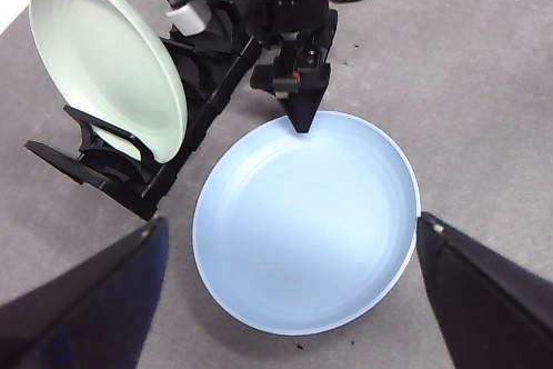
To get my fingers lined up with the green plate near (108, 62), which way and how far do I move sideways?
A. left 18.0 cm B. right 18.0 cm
A.

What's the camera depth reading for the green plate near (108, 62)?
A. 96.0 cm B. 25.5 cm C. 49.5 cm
C.

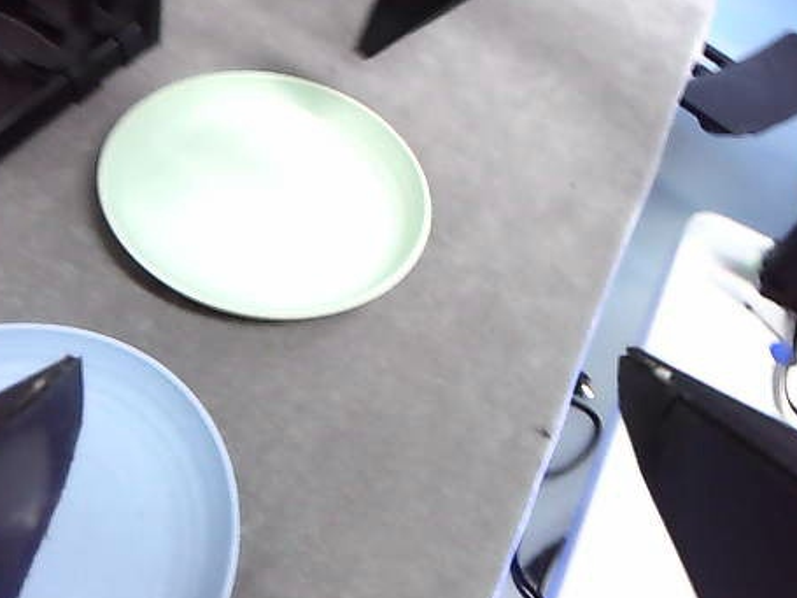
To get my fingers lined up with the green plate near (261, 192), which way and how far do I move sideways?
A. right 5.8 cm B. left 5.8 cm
B.

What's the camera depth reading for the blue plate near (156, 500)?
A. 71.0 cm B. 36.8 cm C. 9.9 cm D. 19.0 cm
B.

